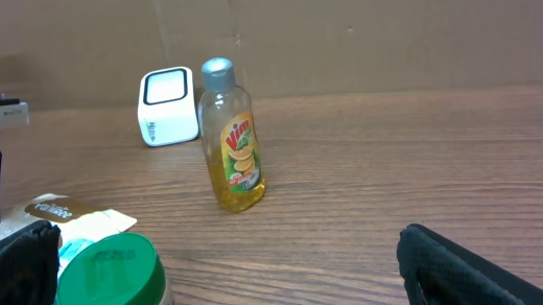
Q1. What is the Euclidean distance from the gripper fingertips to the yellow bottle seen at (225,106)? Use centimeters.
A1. That's about 23.9cm.

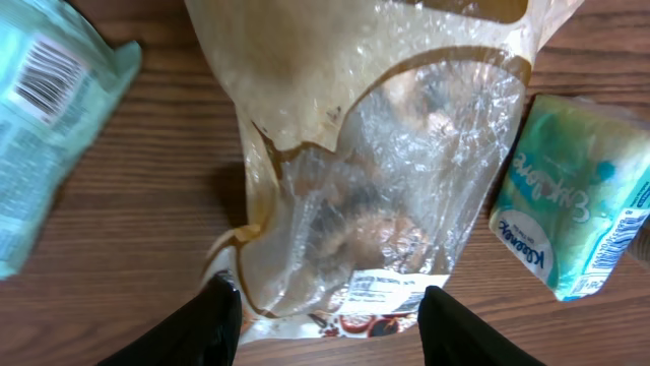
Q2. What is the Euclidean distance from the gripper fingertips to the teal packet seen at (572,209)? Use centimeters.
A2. That's about 10.7cm.

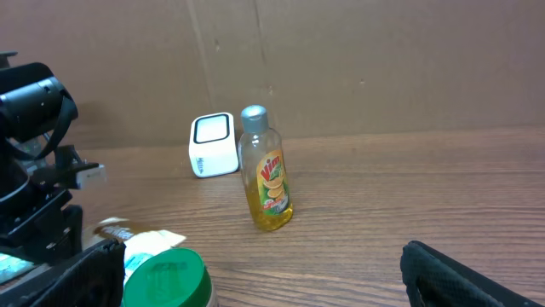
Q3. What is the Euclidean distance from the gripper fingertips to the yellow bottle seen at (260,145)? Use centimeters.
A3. That's about 23.9cm.

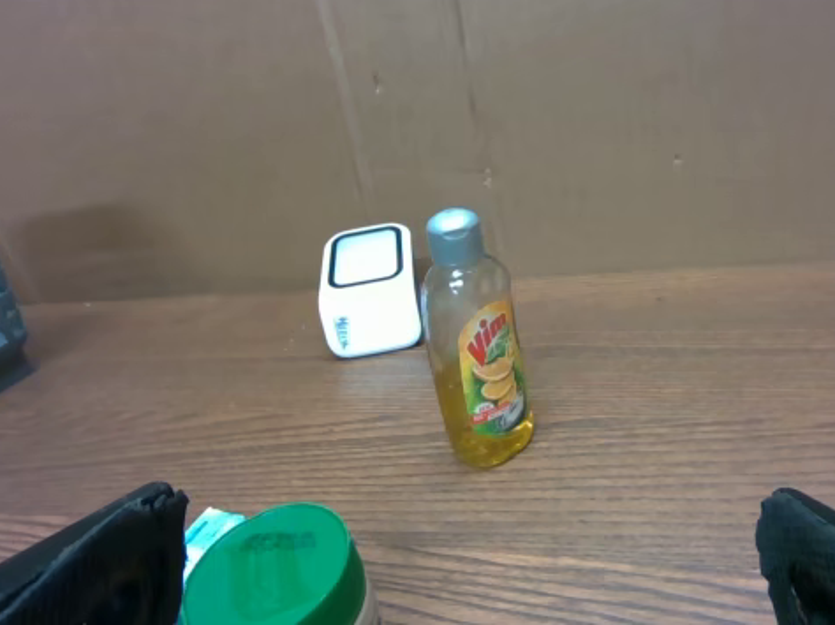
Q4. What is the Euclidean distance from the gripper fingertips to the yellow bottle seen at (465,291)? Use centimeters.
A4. That's about 23.9cm.

